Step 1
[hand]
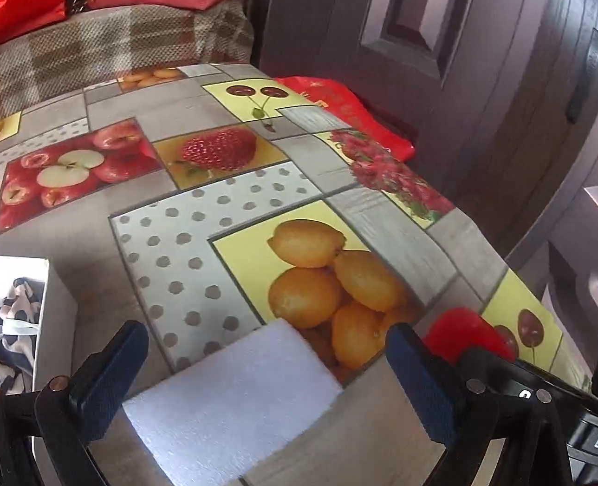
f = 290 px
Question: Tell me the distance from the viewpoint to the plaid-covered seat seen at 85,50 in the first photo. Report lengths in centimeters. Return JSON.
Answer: {"value_cm": 31.0}

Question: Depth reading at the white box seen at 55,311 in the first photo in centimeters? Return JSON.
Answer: {"value_cm": 9.7}

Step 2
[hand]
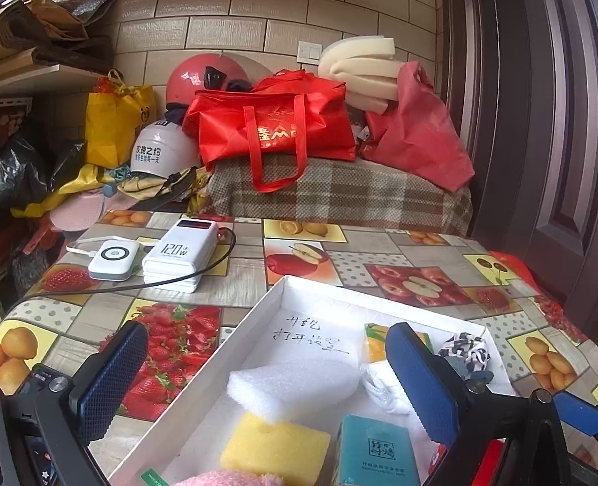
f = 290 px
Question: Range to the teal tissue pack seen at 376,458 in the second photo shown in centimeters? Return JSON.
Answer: {"value_cm": 12.1}

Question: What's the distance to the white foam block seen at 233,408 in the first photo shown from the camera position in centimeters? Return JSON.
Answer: {"value_cm": 10.1}

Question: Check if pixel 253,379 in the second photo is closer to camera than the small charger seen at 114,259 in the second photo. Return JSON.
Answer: {"value": true}

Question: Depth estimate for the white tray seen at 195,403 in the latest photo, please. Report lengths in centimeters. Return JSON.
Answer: {"value_cm": 16.2}

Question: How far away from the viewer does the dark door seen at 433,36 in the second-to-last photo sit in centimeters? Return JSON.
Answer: {"value_cm": 39.8}

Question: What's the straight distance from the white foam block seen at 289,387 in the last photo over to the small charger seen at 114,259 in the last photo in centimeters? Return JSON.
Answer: {"value_cm": 28.4}

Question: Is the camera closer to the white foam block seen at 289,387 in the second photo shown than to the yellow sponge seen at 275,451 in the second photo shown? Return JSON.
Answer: {"value": false}

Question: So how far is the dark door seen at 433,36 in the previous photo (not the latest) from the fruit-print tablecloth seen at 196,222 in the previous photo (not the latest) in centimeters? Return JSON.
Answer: {"value_cm": 55.1}

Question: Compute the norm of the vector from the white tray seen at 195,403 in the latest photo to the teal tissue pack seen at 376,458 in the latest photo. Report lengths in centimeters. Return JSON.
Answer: {"value_cm": 12.2}

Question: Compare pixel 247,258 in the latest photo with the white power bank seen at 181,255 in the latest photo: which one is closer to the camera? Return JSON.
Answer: {"value": "white power bank seen at 181,255 in the latest photo"}

